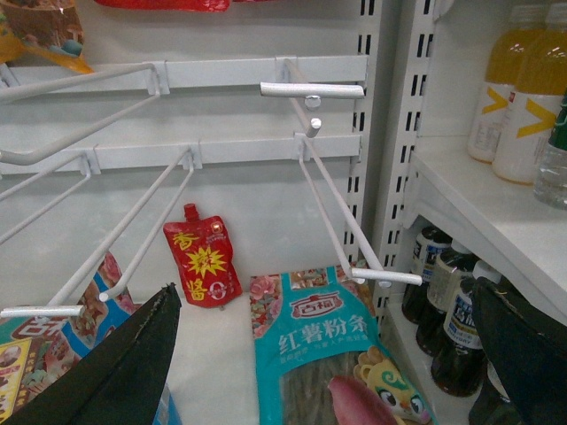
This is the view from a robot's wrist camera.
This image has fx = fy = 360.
Forward distance along the approach axis, fingertips to the teal noodle packet at (323, 341)? A rough figure will do. Answer in a sentence. Answer: For the fingertips to be even with the teal noodle packet at (323, 341), the arm must advance 244 millimeters.
What lateral offset do the fingertips have to make up to be aligned with the teal noodle packet at (323, 341)? A rough figure will do. Answer in a sentence. Answer: I need to move sideways to line up with the teal noodle packet at (323, 341), and the move is 34 millimeters right.
The teal noodle packet at (323, 341) - up or down from the gripper's centerline in the wrist image? Answer in a sentence. Answer: To point straight at the teal noodle packet at (323, 341), the robot's hand shifts in its camera picture down.
